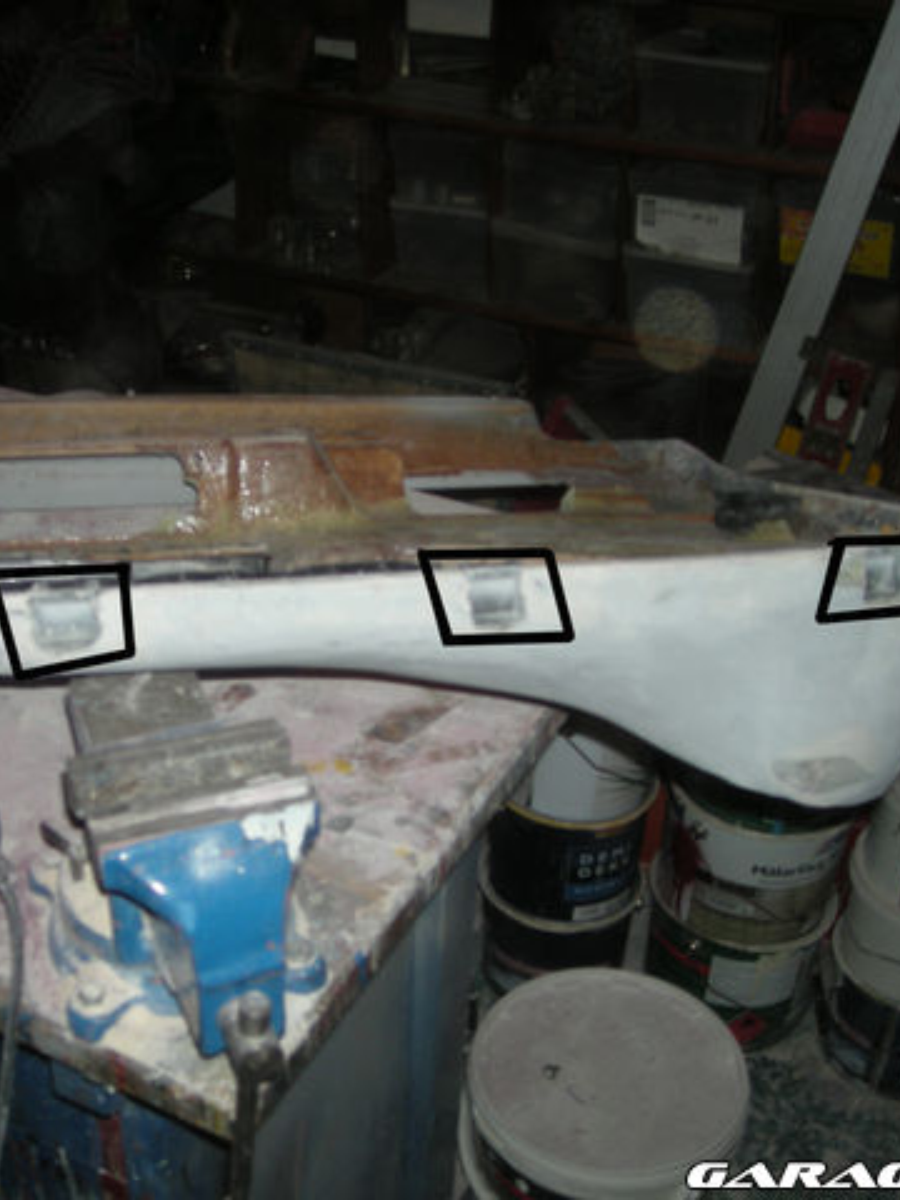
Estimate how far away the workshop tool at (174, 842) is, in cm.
93.1
